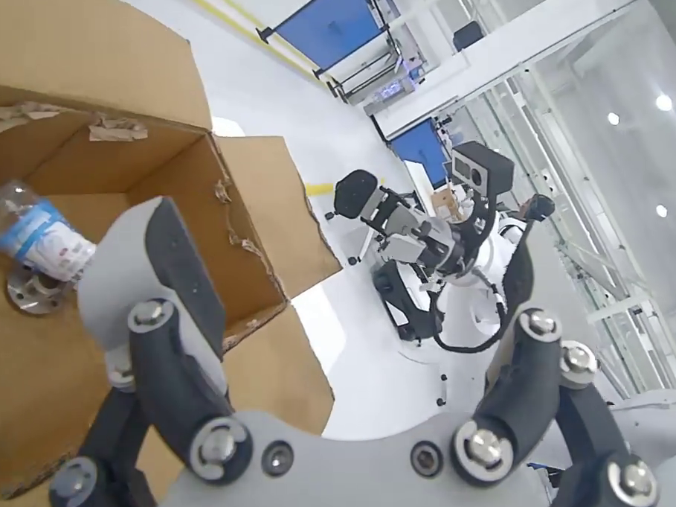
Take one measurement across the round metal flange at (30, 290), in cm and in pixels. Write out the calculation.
Real size ≈ 5.3 cm
Edge pixels: (6, 281), (63, 304)
Size in pixels = √((63 - 6)² + (304 - 281)²) = 61 px
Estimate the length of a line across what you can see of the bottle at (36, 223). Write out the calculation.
Real size ≈ 5.8 cm
Edge pixels: (18, 260), (48, 200)
Size in pixels = √((48 - 18)² + (260 - 200)²) = 67 px
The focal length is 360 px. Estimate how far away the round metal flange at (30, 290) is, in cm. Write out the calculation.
Depth = focal length · real size / size in pixels = 360 · 5.3 / 61 = 31.3 cm
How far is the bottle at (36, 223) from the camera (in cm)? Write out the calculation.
Depth = focal length · real size / size in pixels = 360 · 5.8 / 67 = 31.2 cm
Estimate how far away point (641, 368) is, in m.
5.826
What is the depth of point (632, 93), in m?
5.679
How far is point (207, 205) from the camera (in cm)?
43.8
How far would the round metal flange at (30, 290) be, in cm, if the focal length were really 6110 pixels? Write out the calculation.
Depth = focal length · real size / size in pixels = 6110 · 5.3 / 61 = 530.9 cm
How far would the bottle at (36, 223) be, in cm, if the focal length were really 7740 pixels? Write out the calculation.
Depth = focal length · real size / size in pixels = 7740 · 5.8 / 67 = 670.0 cm
